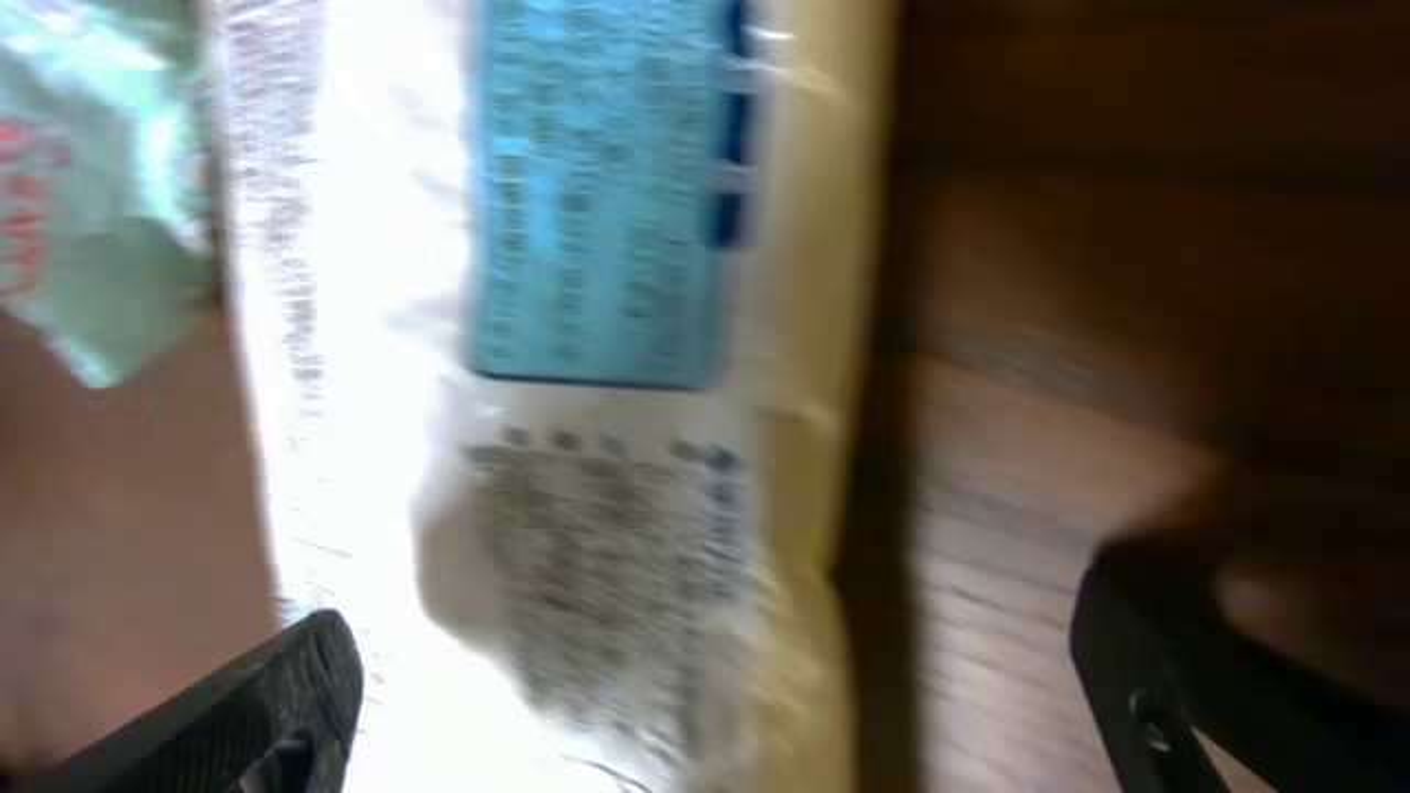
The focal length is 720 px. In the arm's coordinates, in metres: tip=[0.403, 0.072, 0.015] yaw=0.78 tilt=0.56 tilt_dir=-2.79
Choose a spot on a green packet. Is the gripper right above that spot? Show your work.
Green packet: at (104, 245)
Spot straight below the gripper: (697, 655)
Gap right in the image: about -0.173 m
Gap up in the image: about 0.053 m
Image right, in the arm's axes = (cos(yaw), sin(yaw)) = (cos(0.78), sin(0.78)) = (0.711, 0.703)
Image up, in the arm's axes = (-sin(yaw), cos(yaw)) = (-0.703, 0.711)
Move = gap right * image right + gap up * image up = -0.173 * (0.711, 0.703) + 0.053 * (-0.703, 0.711) = (-0.160, -0.084) m
New position = tip + move = (0.403, 0.072) + (-0.160, -0.084) = (0.243, -0.012) m
Distance to move = sqrt((-0.160)^2 + (-0.084)^2) = 0.181 m
Lined up (within 0.02 m)? 0.181 >= 0.02, so no
